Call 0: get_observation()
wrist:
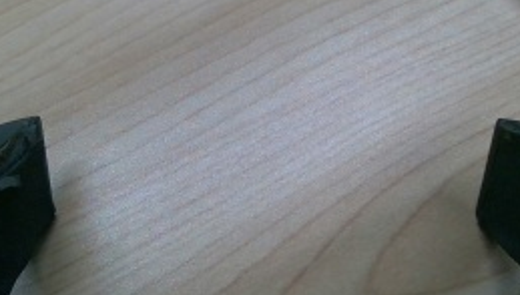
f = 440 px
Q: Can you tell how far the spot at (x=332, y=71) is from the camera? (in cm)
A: 11.4 cm
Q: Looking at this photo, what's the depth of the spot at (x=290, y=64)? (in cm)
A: 11.4 cm
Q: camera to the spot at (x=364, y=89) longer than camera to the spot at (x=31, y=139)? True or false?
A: True
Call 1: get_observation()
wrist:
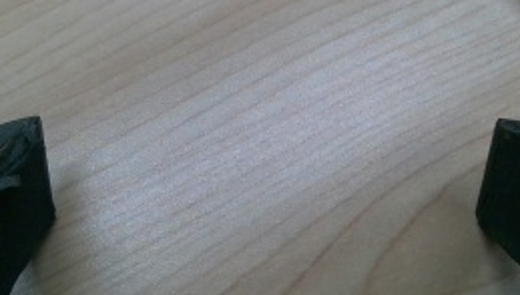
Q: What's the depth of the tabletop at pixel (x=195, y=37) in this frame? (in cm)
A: 11.4 cm
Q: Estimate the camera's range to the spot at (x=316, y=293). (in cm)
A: 9.5 cm
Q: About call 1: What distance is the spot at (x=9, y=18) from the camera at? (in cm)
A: 11.2 cm
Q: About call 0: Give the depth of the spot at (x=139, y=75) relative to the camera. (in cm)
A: 10.9 cm
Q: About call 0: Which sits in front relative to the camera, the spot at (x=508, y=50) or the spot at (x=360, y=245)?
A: The spot at (x=360, y=245)
